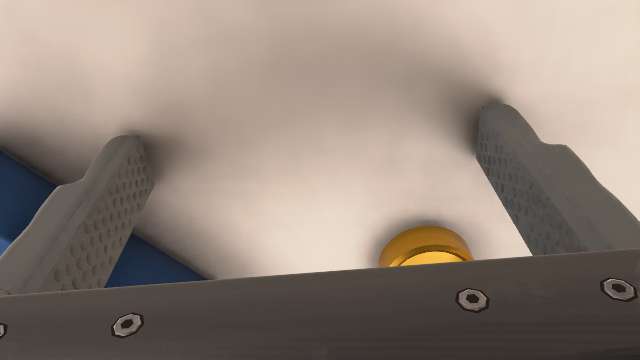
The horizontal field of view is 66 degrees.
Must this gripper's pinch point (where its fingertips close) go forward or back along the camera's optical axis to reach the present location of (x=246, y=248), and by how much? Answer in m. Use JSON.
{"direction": "forward", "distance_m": 0.020}

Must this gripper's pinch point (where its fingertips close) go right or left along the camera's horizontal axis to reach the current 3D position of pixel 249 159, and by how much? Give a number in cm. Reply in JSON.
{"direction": "left", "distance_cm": 2.1}

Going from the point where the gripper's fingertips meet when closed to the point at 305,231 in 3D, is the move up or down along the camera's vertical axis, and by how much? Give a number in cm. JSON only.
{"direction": "down", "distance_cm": 3.0}

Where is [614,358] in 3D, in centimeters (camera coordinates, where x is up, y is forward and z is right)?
(-2.2, 6.1, 3.7)

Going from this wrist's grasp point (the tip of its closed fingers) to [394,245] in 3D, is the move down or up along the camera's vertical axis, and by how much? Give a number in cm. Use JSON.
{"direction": "down", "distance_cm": 3.5}

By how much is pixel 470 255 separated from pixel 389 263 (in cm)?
2.9

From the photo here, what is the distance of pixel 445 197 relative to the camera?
174mm

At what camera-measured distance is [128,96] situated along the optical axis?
0.511 ft

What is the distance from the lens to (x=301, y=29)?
147mm

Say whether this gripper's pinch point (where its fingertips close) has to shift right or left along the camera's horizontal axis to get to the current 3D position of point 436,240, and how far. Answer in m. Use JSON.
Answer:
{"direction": "right", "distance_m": 0.044}

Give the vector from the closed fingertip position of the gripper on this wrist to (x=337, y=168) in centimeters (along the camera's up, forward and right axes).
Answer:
(-0.7, 0.5, 0.9)

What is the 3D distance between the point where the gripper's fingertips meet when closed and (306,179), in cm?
1.3

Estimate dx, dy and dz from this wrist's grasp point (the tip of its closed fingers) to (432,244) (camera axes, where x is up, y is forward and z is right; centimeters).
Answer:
(-3.4, 0.5, 4.2)

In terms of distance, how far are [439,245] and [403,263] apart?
20 millimetres

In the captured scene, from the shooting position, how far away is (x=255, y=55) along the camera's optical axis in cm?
15.0

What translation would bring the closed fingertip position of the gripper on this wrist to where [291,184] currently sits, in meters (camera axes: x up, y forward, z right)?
(-0.013, 0.007, -0.007)

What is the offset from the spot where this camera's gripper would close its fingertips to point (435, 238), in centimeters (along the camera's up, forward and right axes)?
(-3.2, 0.8, 4.4)

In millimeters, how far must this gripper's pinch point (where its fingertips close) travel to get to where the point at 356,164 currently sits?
17

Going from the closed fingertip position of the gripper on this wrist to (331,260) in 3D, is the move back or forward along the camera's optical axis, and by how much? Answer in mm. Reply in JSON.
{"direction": "forward", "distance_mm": 23}

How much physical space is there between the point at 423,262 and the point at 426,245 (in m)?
0.017
